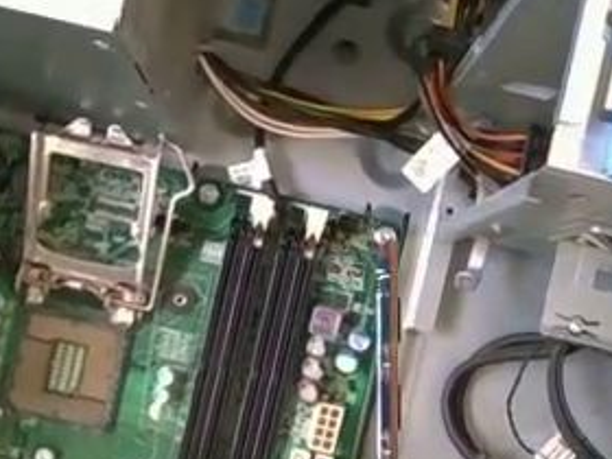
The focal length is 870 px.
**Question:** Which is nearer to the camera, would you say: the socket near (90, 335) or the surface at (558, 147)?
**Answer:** The surface at (558, 147) sits closer.

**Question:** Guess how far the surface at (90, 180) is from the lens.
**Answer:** Close to 34.7 cm.

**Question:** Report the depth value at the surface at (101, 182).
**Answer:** It's 34.7 cm away.

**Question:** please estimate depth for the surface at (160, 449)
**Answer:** Looks like 33.8 cm.

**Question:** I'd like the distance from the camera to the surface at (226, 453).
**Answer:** The surface at (226, 453) sits about 33.3 cm away.

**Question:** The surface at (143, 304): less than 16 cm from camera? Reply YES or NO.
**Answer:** NO.

